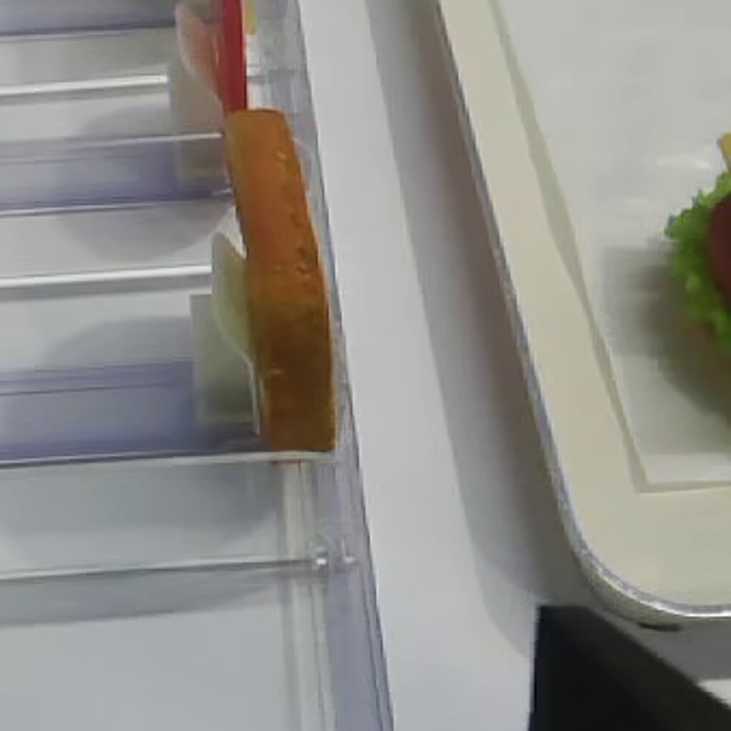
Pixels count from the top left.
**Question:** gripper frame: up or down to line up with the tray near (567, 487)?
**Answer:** You'd move down.

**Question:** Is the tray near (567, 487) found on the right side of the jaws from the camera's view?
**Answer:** Yep

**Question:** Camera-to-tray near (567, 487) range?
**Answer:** It's about 30.6 centimeters away.

